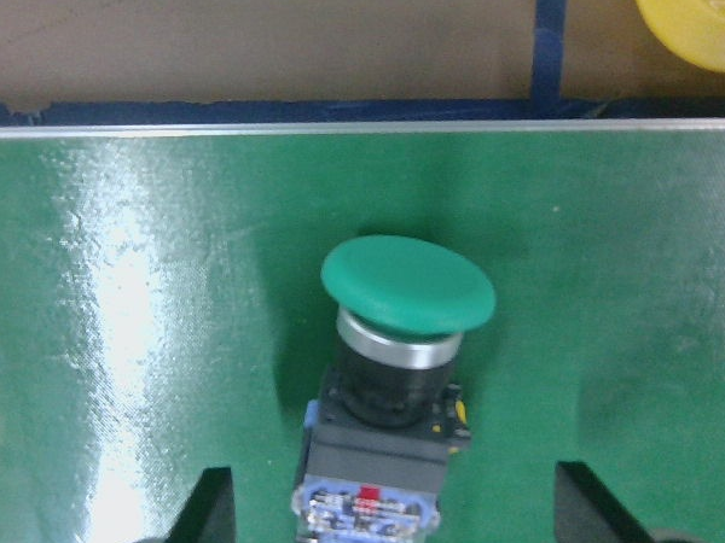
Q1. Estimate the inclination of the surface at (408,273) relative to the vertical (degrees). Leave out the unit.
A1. 23

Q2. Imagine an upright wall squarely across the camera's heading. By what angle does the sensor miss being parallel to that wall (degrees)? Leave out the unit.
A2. 71

